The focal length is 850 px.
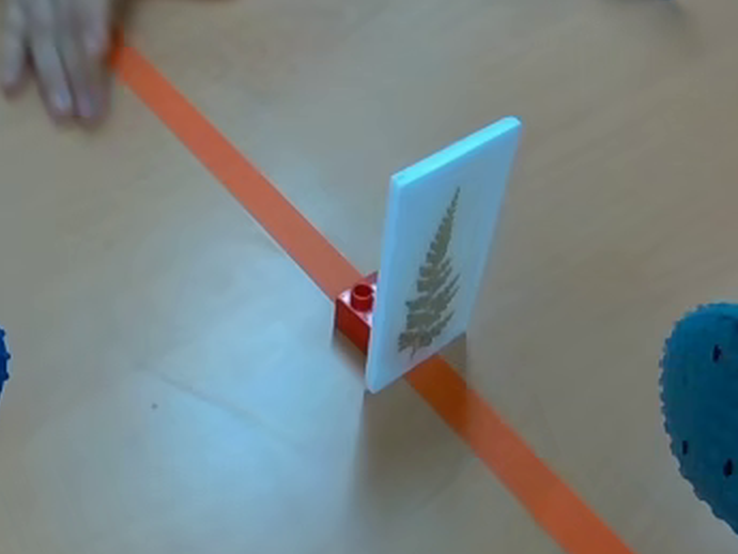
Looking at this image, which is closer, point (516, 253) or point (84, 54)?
point (516, 253)

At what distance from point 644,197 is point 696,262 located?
4.3 centimetres

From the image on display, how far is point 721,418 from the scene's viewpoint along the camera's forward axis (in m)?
0.104

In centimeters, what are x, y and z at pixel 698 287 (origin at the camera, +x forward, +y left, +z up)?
(40.6, -15.0, -0.5)

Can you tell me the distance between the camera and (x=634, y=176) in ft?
1.471

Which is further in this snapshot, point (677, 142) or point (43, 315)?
point (677, 142)

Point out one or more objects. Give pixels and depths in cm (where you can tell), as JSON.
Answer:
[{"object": "small red block", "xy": [358, 311]}, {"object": "card", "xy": [443, 255], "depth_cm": 30.8}]

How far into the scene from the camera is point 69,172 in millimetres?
401

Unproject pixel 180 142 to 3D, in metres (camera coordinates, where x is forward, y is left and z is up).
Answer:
(0.423, 0.096, 0.069)

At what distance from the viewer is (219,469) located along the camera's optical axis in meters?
0.317

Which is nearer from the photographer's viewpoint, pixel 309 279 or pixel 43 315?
pixel 43 315

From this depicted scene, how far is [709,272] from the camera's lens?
0.413 metres

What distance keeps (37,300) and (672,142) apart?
1.100 feet

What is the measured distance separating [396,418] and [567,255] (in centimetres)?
12.5

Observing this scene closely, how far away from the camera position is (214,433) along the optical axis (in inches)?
12.84

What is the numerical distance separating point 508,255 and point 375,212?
6.5cm

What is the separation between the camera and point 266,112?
0.444m

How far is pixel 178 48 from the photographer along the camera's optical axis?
0.469 m
